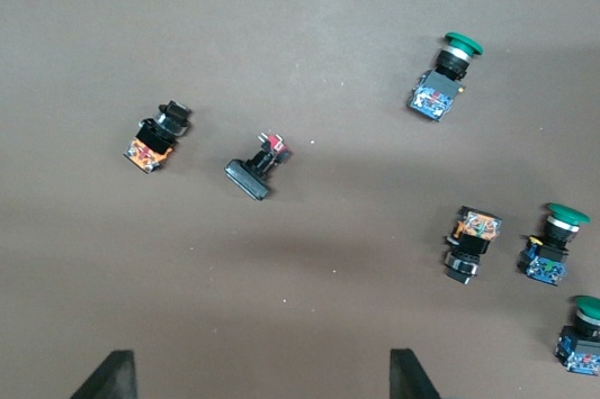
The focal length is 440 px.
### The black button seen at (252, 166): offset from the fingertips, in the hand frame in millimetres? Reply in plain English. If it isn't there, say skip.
Using the gripper's own axes, the move from the fingertips to the black button seen at (252, 166) is 25 mm to the left, 66 mm up and 295 mm forward.

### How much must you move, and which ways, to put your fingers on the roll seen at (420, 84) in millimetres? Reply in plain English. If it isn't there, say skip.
skip

